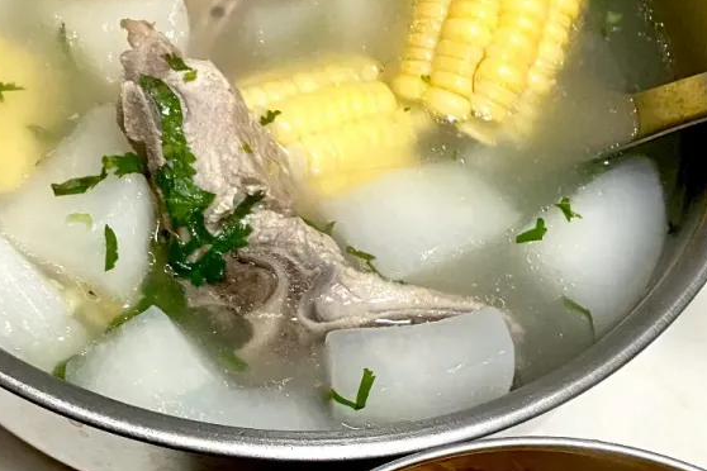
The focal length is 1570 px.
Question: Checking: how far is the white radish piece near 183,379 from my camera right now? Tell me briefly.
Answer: 34.4 centimeters.

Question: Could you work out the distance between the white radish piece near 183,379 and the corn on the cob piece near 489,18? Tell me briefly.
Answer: They're about 12.5 centimeters apart.

